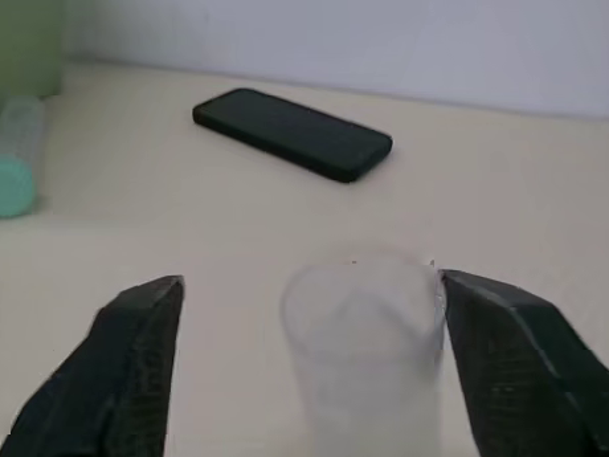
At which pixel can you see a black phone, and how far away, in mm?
(293, 133), 434 mm

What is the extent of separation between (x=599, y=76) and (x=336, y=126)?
26.4cm

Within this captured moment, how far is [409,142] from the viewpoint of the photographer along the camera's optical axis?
1.563 feet

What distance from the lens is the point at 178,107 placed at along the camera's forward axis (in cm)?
49.0

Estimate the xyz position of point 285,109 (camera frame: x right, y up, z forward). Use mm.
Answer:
(-18, 107, 476)

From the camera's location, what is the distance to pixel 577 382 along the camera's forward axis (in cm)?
6.6

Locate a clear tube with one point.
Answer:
[363,383]

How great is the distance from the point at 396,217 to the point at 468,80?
23.4cm

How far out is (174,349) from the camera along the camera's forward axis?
87 mm

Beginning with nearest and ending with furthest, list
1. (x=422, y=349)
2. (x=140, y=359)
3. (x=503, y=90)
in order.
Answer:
(x=140, y=359), (x=422, y=349), (x=503, y=90)

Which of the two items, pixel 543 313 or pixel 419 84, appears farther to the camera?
pixel 419 84

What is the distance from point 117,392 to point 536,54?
54.7cm

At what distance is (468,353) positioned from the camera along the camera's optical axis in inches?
3.50

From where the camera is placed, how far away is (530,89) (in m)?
0.534

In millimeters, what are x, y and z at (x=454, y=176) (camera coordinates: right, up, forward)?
(120, 41, 434)

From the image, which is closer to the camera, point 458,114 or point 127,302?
point 127,302

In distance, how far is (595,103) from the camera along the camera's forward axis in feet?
1.755

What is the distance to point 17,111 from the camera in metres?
0.374

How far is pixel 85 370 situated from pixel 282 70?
20.36 inches

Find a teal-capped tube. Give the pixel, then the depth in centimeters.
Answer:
[5, 155], 30.2 centimeters
